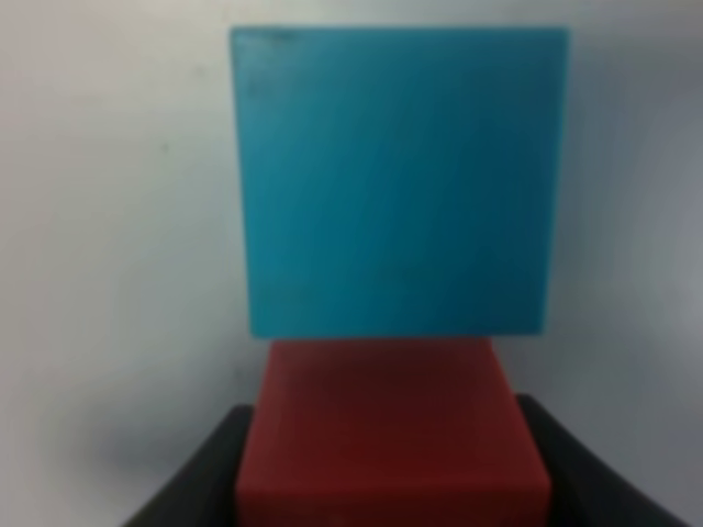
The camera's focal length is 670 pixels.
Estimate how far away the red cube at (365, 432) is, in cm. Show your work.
Real size ≈ 4.1 cm
Endpoints: (248, 432), (529, 432)
Size in pixels = 529 - 248 = 281 px
Depth = focal length * real size / size in pixels = 670 * 4.1 / 281 = 9.8 cm
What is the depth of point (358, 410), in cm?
10.3
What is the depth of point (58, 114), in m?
0.12
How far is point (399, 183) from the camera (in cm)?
8.6
